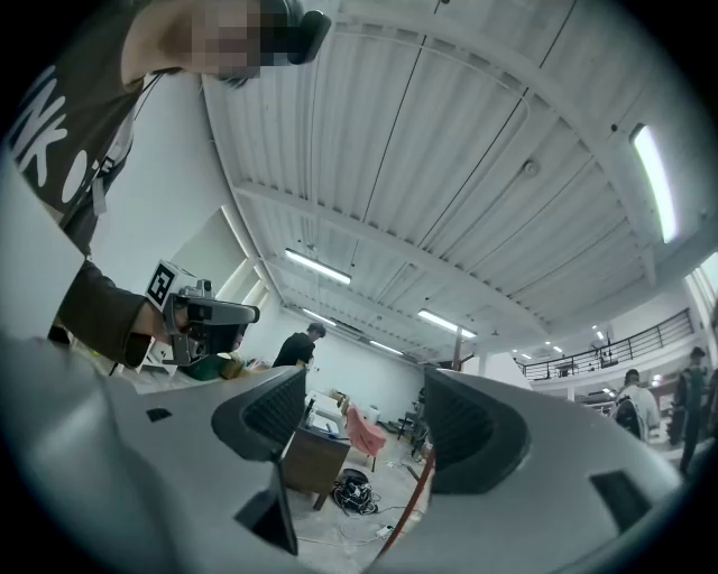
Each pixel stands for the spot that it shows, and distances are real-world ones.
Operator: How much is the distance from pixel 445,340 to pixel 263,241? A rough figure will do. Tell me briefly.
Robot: Best guess: 4.9 m.
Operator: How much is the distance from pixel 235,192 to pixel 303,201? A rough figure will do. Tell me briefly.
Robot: Best guess: 1.2 m.
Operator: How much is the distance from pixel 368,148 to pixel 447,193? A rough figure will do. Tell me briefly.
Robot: Best guess: 0.8 m.
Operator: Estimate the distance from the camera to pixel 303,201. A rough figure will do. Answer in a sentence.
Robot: That's 2.0 m.
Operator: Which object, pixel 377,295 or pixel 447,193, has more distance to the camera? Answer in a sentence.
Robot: I think pixel 377,295.
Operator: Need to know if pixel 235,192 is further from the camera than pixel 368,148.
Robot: yes
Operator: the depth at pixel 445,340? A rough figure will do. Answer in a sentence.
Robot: It's about 3.9 m away.
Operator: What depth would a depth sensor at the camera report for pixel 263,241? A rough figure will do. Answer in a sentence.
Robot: Its depth is about 3.2 m.
